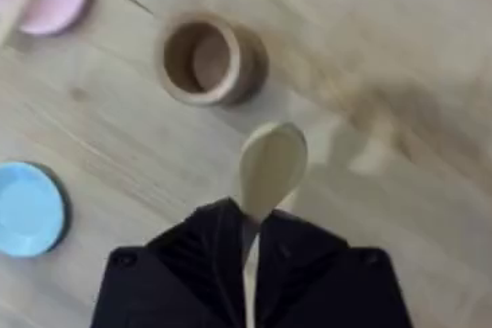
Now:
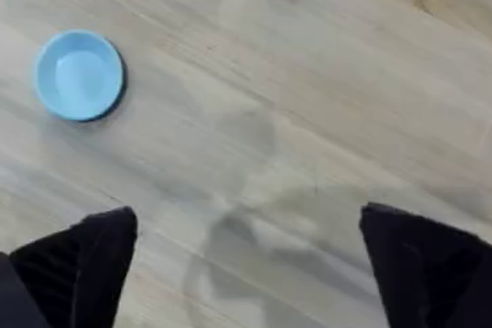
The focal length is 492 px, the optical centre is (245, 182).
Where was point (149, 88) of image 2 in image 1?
[94, 223]
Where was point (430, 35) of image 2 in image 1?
[411, 184]
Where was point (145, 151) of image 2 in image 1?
[91, 288]
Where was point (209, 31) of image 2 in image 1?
[155, 165]
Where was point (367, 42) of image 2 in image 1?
[334, 188]
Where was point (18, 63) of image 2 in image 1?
out of view
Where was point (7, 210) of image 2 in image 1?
out of view
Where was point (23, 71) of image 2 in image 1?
out of view
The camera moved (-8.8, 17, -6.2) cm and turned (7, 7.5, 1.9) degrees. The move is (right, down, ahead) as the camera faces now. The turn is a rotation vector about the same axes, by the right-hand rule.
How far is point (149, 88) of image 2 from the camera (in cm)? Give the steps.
Match in image 1: (94, 223)
Lens distortion: small
Corrected for the turn = (94, 223) rotated by (-7, -7.5, -1.9) degrees = (19, 295)
Parallax in y = 295 - 88 = 207 px
Pixels from centre = 295 - 182 = 113 px
Depth = (focal length * move down - pixels from centre * move ahead) / parallax = (492 * 17 - 113 * (-6.2)) / 207 = (8364 - (-700.6)) / 207 = 9064.6 / 207 = 43.8 cm
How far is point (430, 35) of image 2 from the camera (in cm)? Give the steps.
Match in image 1: (411, 184)
Lens distortion: small
Corrected for the turn = (411, 184) rotated by (-7, -7.5, -1.9) degrees = (344, 239)
Parallax in y = 239 - 35 = 204 px
Pixels from centre = 239 - 182 = 57 px
Depth = (focal length * move down - pixels from centre * move ahead) / parallax = (492 * 17 - 57 * (-6.2)) / 204 = (8364 - (-353.4)) / 204 = 8717.4 / 204 = 42.7 cm
